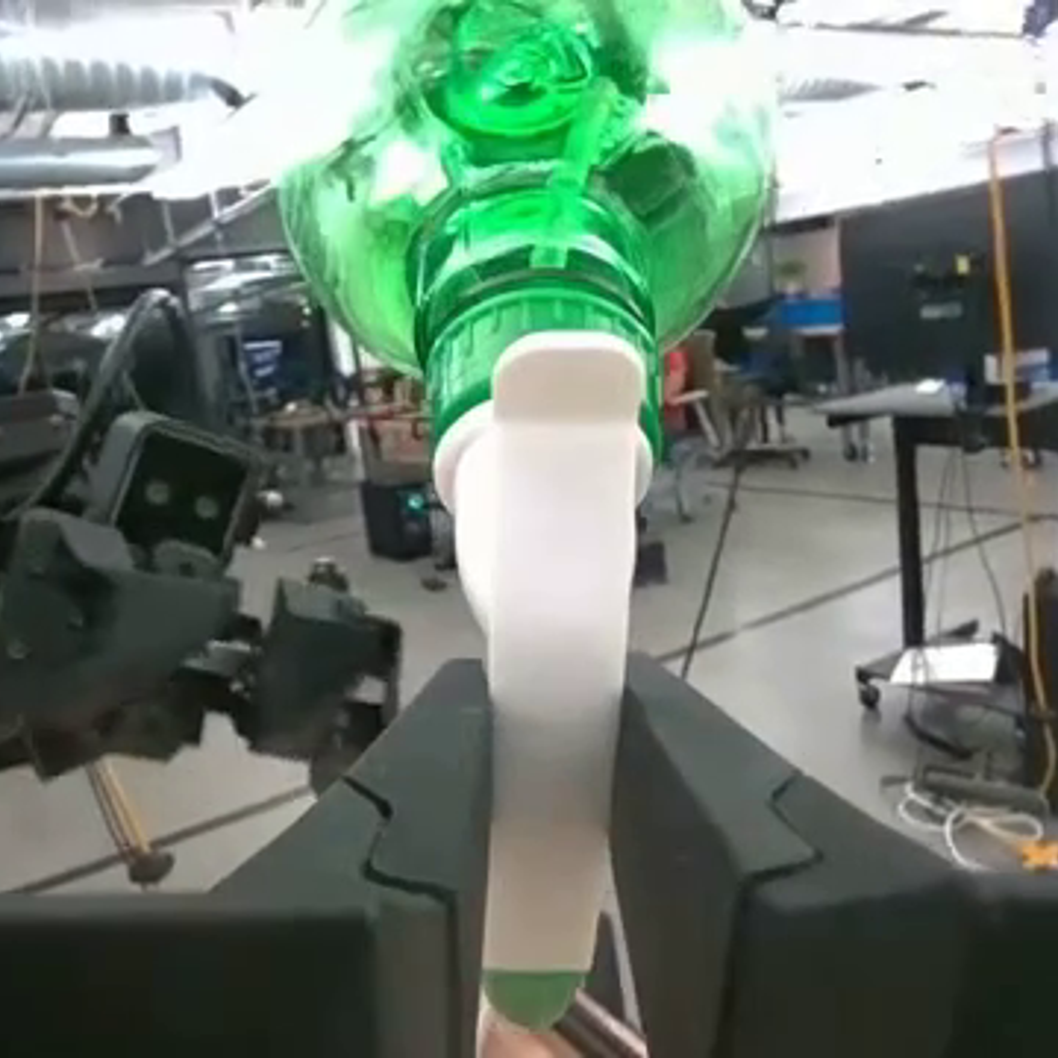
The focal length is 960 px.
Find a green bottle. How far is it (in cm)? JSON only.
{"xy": [533, 201], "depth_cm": 13.2}
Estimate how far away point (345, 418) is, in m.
6.332
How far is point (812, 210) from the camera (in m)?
5.574
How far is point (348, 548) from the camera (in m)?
6.343
